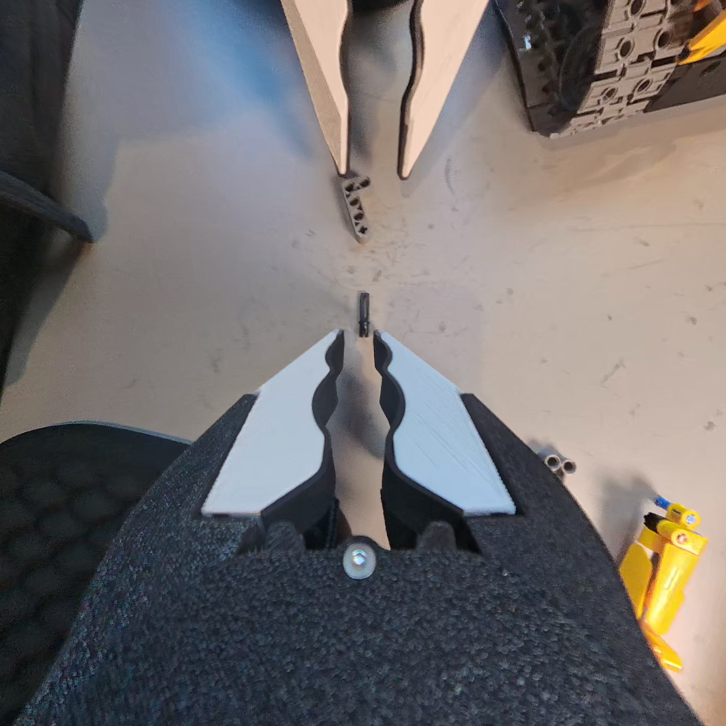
<question>Which would the camera see as farther away: the small yellow assembly @ (x=664, y=565) or the spot at pixel (x=469, y=91)?</question>
<answer>spot at pixel (x=469, y=91)</answer>
<question>What distance separates the beam @ (x=355, y=206) from the camera? I need it in centimeters. Just the number.</question>
<answer>15.6</answer>
<question>How far is the pin @ (x=363, y=314) away from the spot at pixel (x=469, y=91)? I need it in centimeters. Just the number.</question>
<answer>13.8</answer>
<question>The pin @ (x=363, y=314) — depth? I need it in centimeters. Just the number.</question>
<answer>15.5</answer>
<question>depth from camera for the spot at pixel (x=158, y=315)
I need it in centimeters. Just the number.</question>
<answer>15.8</answer>
